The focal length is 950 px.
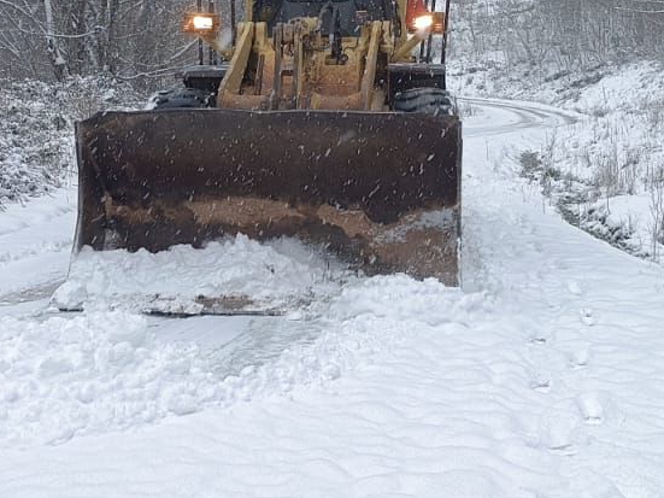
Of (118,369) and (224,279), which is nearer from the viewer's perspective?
(118,369)

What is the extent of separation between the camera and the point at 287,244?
21.3 feet

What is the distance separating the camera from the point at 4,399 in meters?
4.18

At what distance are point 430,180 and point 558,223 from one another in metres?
3.63

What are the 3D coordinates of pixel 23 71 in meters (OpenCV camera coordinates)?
(-7.34, -4.19, 21.61)

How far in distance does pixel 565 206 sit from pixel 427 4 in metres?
3.83

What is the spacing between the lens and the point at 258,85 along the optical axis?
796 centimetres

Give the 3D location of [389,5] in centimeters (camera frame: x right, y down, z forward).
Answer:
(49, -215, 836)

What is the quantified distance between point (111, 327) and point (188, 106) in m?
2.88

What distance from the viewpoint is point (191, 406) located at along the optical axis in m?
4.27

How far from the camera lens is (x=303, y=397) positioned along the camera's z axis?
447 centimetres

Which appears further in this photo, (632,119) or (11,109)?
(632,119)

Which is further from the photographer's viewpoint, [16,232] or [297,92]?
[16,232]

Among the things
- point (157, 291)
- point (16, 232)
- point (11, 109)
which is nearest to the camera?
point (157, 291)

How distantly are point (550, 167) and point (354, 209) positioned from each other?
8481 mm

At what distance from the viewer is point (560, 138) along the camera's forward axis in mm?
17920

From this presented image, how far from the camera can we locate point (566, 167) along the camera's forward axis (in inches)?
558

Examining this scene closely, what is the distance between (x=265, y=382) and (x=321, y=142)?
2255 millimetres

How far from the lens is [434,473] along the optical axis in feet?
12.1

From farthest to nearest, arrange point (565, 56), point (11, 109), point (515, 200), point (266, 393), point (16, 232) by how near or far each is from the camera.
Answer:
point (565, 56) → point (11, 109) → point (515, 200) → point (16, 232) → point (266, 393)

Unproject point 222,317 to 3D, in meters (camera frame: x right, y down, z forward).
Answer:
(-0.68, 0.42, 5.79)

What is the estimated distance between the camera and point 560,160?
14.9 metres

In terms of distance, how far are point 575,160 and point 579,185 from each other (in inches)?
86.0
